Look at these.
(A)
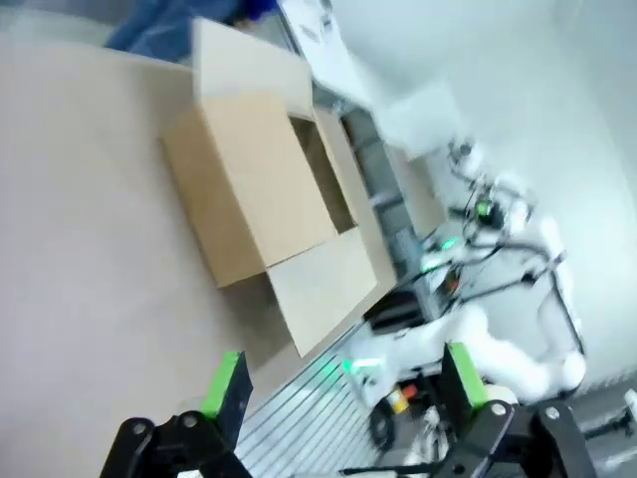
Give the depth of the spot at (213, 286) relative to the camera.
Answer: 496 millimeters.
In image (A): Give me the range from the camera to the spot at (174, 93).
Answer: 540 millimeters.
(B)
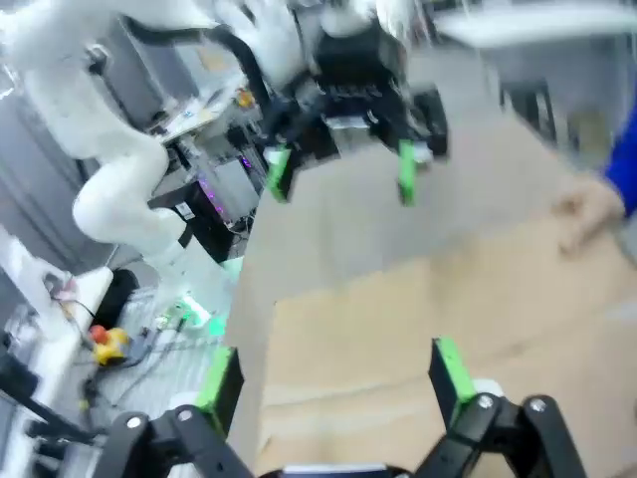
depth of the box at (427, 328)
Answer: 282 millimeters.
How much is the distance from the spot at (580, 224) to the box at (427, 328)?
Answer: 183 millimeters.
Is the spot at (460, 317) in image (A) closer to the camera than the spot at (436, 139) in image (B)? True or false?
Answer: False.
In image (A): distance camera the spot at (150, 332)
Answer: 385 millimeters.
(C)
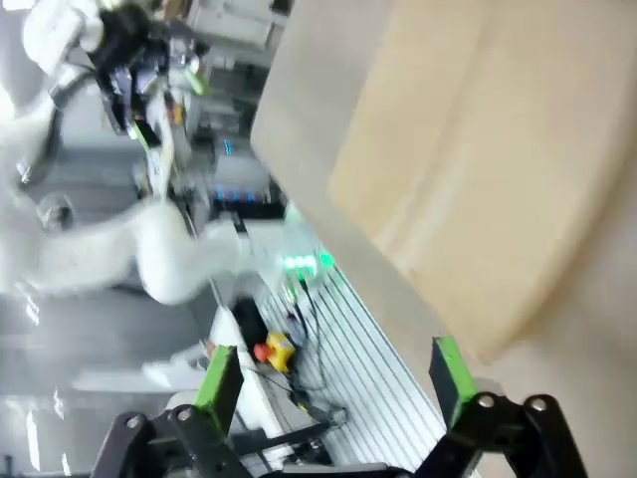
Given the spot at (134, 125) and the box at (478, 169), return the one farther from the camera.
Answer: The spot at (134, 125).
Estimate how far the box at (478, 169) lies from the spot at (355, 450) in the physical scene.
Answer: 697 millimeters.
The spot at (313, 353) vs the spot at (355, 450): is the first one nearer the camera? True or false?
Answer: False.
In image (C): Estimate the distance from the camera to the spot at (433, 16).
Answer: 261 millimeters.
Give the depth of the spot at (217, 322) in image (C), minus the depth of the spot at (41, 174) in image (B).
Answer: -1305 millimeters.
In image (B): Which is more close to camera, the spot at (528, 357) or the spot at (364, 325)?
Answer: The spot at (528, 357).
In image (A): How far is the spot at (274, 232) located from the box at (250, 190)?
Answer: 63 millimeters.
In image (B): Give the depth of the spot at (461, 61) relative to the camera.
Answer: 3137 millimeters.
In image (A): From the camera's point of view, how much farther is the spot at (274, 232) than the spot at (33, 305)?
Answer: 197 millimeters.
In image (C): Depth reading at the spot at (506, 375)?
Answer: 314 millimeters.
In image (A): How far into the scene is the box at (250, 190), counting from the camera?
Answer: 460 millimeters.
